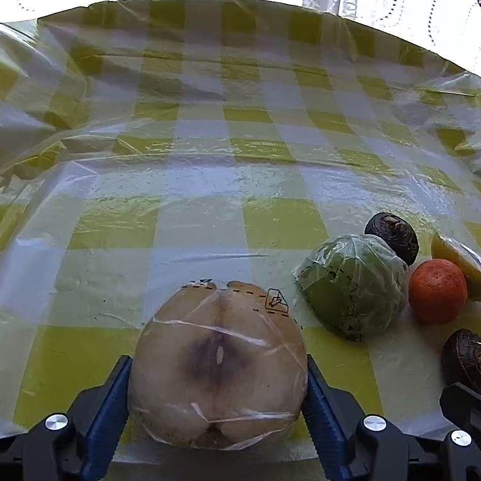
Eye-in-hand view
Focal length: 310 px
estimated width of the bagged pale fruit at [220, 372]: 5.9 centimeters
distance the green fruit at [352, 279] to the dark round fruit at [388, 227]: 6.8 centimeters
